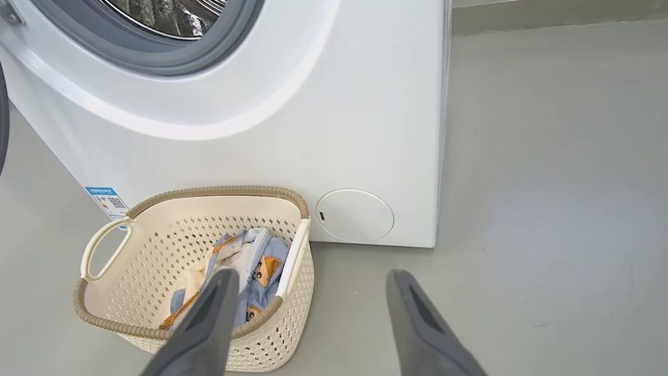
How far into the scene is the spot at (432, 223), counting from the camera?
Estimated at 471 mm.
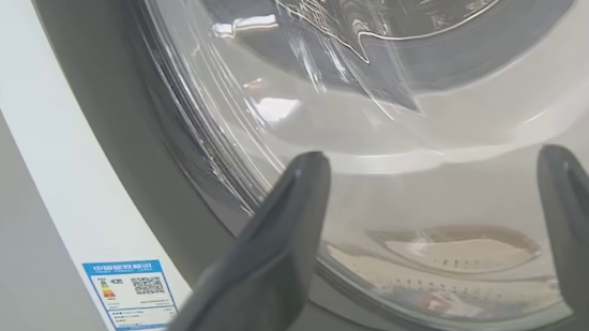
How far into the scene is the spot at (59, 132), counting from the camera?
Estimated at 441 mm.
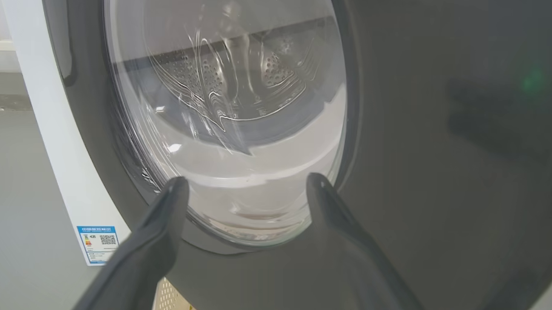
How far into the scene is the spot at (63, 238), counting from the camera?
Estimated at 619 mm.
